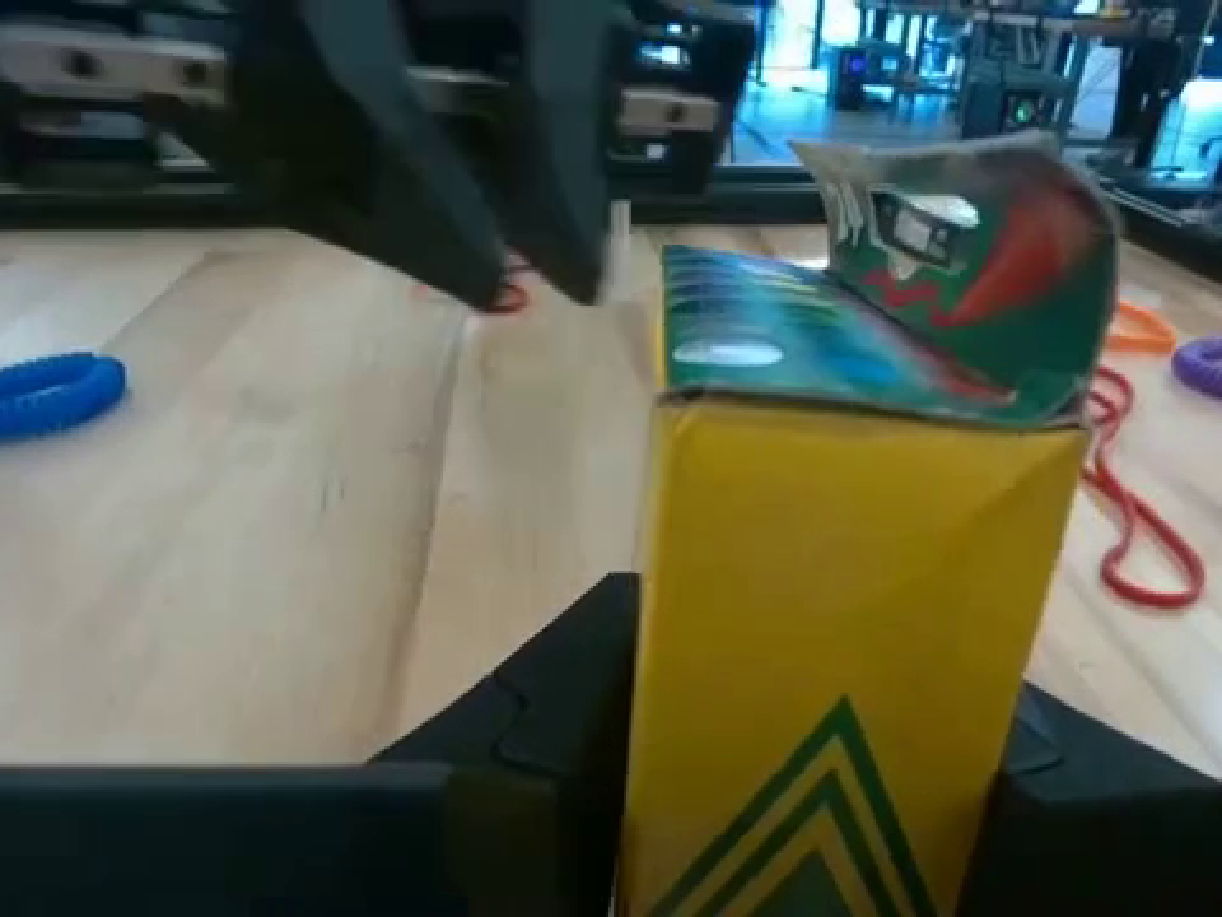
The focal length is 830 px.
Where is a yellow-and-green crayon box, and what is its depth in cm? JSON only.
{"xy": [856, 518], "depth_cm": 5.1}
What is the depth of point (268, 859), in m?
0.035
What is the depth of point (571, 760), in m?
0.061
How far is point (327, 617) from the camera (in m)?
0.190
